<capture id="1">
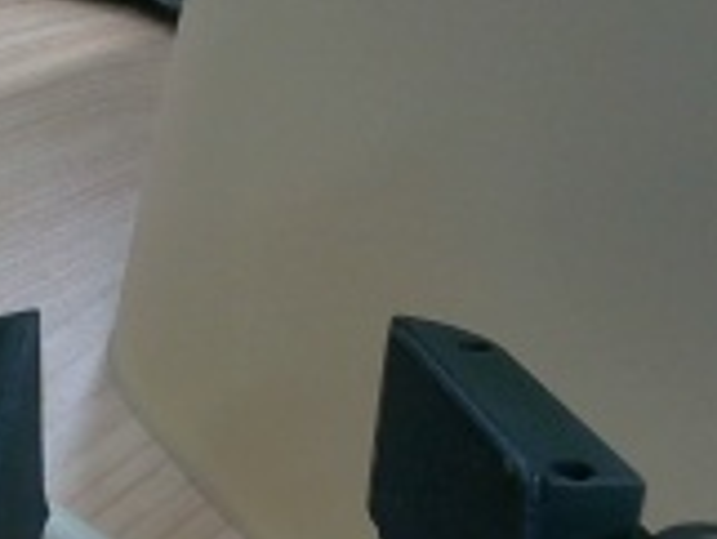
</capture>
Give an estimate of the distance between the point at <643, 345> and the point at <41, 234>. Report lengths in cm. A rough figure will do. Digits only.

14

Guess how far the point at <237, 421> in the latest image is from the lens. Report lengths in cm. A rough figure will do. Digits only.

17

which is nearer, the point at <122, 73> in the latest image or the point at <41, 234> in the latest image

point at <41, 234> in the latest image

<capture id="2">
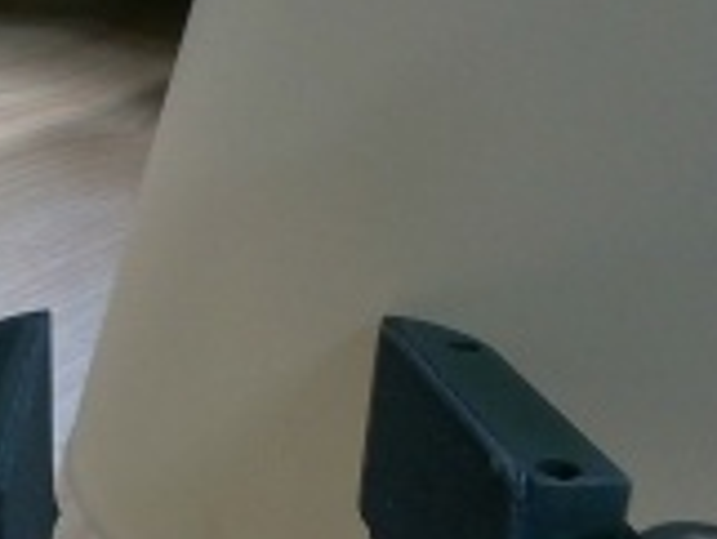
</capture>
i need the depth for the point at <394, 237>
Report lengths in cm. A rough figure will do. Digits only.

11

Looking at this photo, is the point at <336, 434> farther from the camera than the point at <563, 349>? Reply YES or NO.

YES

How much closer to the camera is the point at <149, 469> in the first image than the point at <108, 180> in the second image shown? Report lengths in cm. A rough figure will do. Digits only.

6

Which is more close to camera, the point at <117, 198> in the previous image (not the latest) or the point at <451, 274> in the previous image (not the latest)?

point at <451, 274> in the previous image (not the latest)

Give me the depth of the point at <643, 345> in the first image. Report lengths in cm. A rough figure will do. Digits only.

11

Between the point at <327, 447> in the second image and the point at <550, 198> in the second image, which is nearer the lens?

point at <550, 198> in the second image

